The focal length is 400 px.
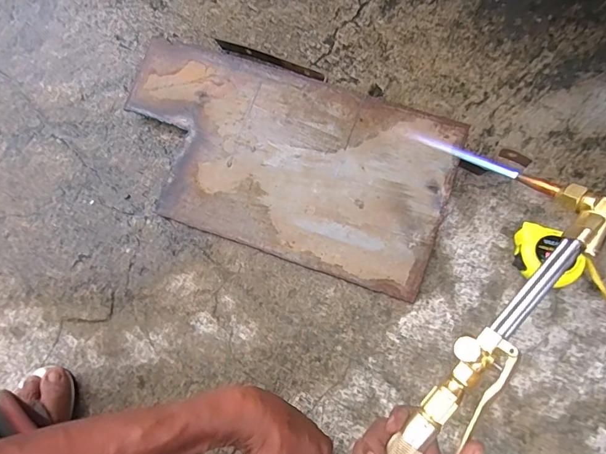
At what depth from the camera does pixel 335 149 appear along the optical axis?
57.1 centimetres

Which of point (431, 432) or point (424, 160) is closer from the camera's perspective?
point (431, 432)

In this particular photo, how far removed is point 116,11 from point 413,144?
540 mm

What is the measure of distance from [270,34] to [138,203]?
1.132ft

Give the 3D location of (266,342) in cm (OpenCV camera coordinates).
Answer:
(-4.9, 15.5, 54.0)

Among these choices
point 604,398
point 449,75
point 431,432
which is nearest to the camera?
point 431,432

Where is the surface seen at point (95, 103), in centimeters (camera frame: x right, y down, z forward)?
(-33.3, -19.8, 63.7)

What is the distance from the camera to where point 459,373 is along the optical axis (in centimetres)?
37.0

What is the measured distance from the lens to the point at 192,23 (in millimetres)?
670

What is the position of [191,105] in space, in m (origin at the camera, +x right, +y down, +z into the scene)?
(-0.166, -0.181, 0.597)

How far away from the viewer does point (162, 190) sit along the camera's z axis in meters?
0.592

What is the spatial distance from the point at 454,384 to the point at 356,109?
1.234 feet

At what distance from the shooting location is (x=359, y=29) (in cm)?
65.9

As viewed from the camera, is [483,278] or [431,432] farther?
[483,278]

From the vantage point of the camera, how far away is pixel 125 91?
641mm

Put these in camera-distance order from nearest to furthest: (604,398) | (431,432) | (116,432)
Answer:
(116,432) → (431,432) → (604,398)

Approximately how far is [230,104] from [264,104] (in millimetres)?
52

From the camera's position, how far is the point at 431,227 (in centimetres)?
55.2

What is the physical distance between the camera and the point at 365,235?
1.821 ft

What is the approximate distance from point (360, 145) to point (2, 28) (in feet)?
2.086

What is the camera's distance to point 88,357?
0.536m

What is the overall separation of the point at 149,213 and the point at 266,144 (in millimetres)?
200

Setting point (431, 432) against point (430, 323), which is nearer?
point (431, 432)
